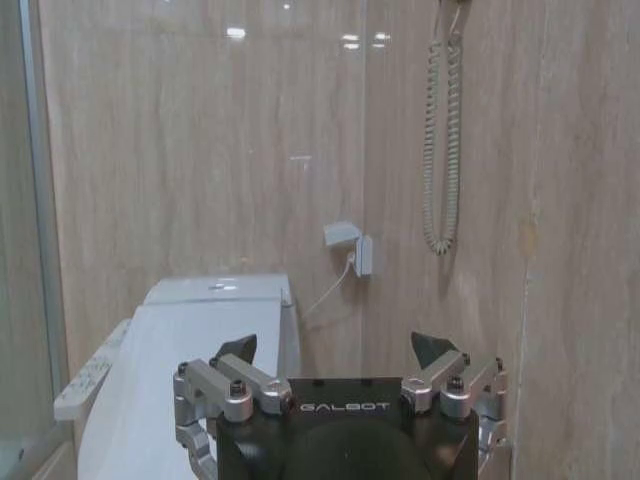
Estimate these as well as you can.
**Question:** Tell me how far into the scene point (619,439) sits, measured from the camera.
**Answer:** 27.0 cm

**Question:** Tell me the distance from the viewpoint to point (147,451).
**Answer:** 53.8 cm

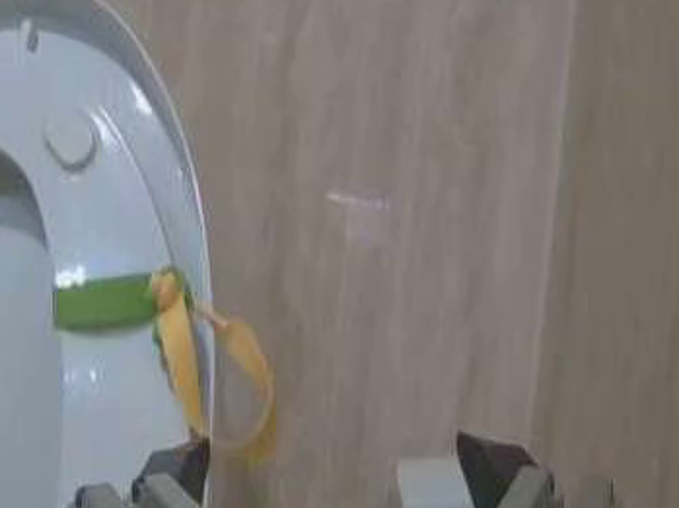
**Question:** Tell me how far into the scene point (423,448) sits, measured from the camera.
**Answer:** 68.0 cm

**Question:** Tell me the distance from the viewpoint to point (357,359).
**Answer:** 68.6 cm

